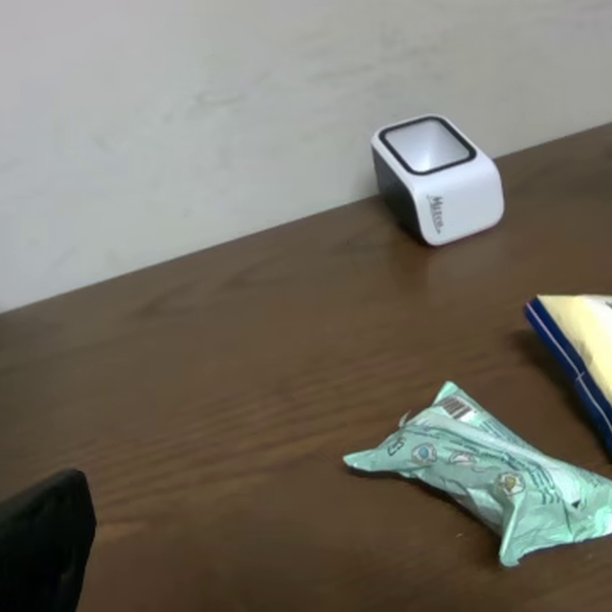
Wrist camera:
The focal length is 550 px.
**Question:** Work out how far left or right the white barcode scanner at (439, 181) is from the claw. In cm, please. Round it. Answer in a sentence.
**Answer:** The off-center distance of the white barcode scanner at (439, 181) from the gripper centerline is 8 centimetres right.

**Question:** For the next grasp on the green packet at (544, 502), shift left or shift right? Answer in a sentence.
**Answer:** To line up with the green packet at (544, 502), the gripper must shift right.

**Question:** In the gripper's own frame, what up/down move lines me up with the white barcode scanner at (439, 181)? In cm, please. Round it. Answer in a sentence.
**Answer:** For the arm to point straight at the white barcode scanner at (439, 181), its up/down shift in the tool frame is 4 centimetres down.

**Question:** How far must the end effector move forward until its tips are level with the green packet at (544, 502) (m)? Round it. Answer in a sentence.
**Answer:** Counting only the direction the gripper points, the green packet at (544, 502) is ahead of the jaw tips by 0.11 metres.

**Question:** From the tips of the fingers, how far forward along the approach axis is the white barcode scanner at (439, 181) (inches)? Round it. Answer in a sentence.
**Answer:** The forward distance from the fingertips along the tool axis to the white barcode scanner at (439, 181) is 16 inches.

